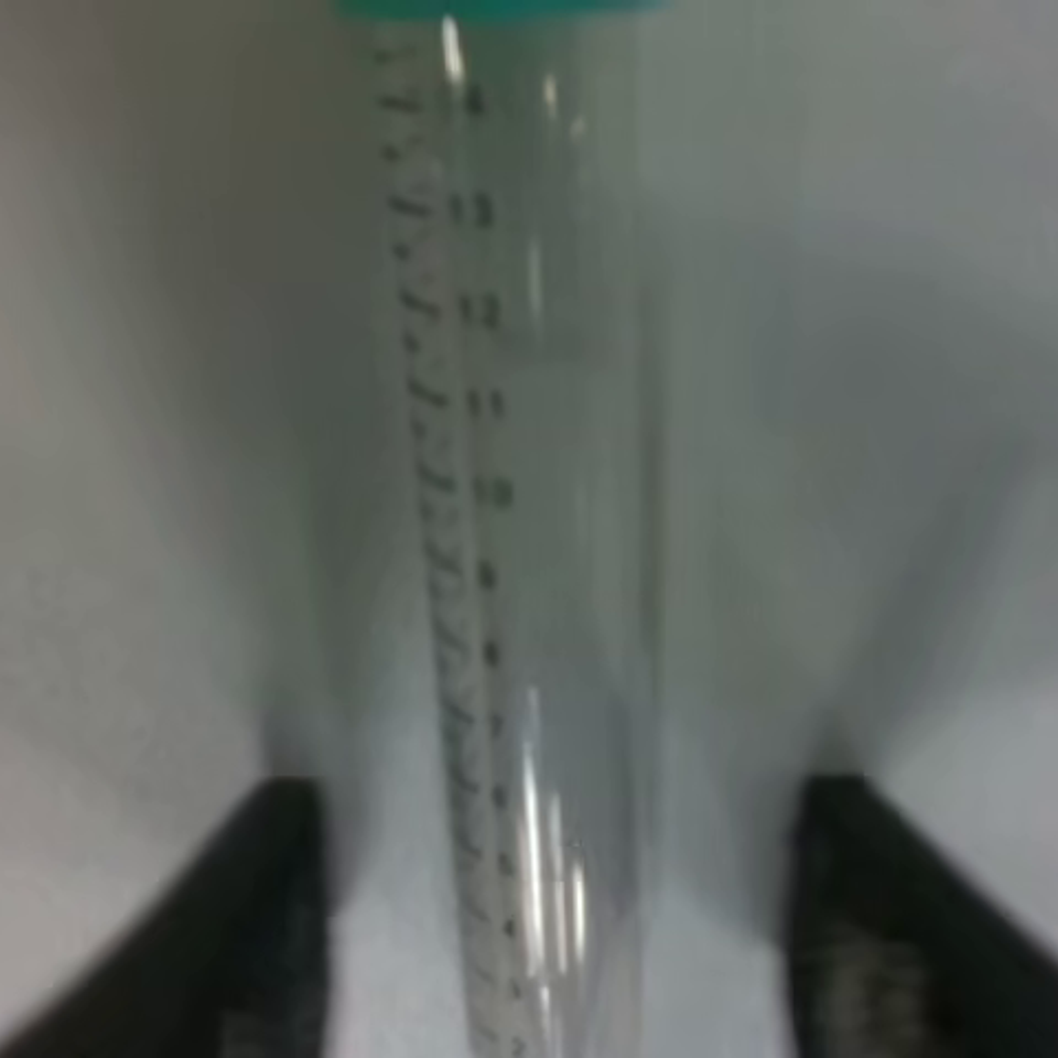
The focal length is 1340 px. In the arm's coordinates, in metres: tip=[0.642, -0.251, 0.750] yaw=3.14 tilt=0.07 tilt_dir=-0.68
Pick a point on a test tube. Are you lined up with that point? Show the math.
Test tube: pixel (512, 552)
Spot straight below the gripper: (543, 851)
Offset right in the picture ≈ -0.003 m
Offset up in the picture ≈ 0.029 m
Picture right, in the arm's axes = (cos(yaw), sin(yaw)) = (cos(3.14), sin(3.14)) = (-1.000, 0.002)
Picture up, in the arm's axes = (-sin(yaw), cos(yaw)) = (-0.002, -1.000)
Move = offset right * picture right + offset up * picture up = -0.003 * (-1.000, 0.002) + 0.029 * (-0.002, -1.000) = (0.003, -0.029) m
Target = tip + move = (0.642, -0.251) + (0.003, -0.029) = (0.645, -0.280) m
Distance to move = sqrt(0.003^2 + (-0.029)^2) = 0.029 m
Lined up (within 0.02 m)? 0.029 >= 0.02, so no
